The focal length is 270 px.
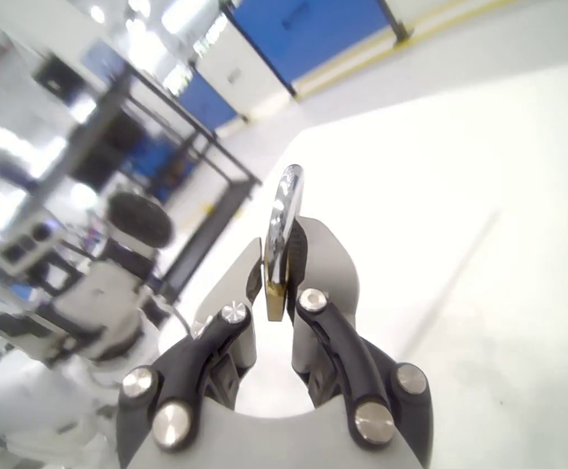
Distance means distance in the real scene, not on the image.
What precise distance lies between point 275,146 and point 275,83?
0.905 metres

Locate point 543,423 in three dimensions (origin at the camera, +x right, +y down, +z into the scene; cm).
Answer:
(14.7, 10.7, 13.5)

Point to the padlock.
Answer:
(275, 299)

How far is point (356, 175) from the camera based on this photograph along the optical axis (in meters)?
0.396

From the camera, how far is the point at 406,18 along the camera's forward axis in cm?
183.0

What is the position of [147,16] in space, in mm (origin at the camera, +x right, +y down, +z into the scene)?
(-1839, -2944, 3503)

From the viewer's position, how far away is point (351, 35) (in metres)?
2.133

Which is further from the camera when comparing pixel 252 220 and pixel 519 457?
pixel 252 220

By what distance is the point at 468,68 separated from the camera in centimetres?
127.4

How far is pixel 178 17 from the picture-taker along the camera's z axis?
3.403 meters

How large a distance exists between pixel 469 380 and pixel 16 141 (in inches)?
205.98

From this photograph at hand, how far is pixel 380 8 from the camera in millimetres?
1844

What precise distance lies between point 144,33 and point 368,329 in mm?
4873

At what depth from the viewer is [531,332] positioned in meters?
0.162

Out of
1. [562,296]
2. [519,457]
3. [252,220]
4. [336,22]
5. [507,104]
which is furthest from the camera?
[336,22]

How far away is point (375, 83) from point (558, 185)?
6.667 feet

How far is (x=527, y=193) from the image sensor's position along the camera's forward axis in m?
0.210

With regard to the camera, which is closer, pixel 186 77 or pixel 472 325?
pixel 472 325
